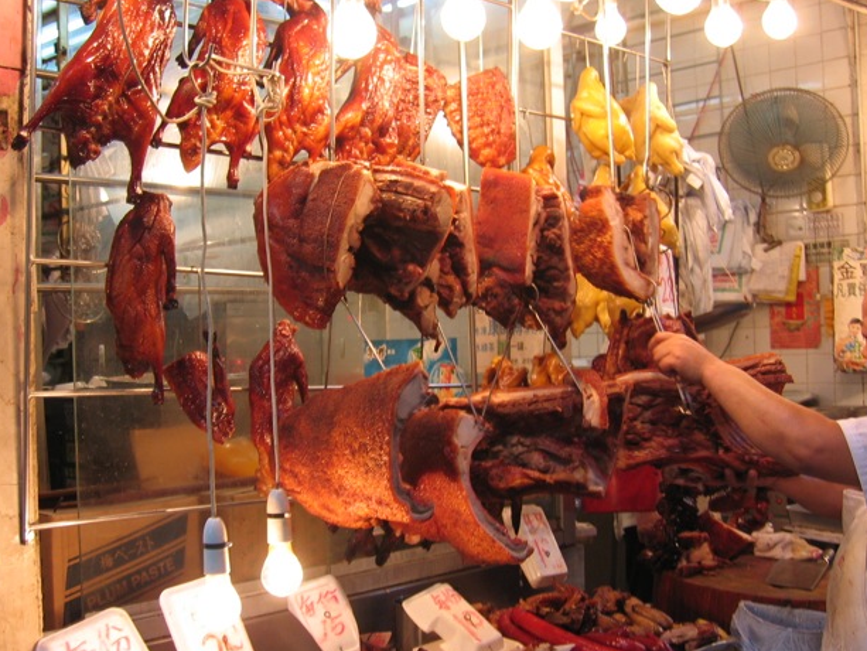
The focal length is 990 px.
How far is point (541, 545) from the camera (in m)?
4.375
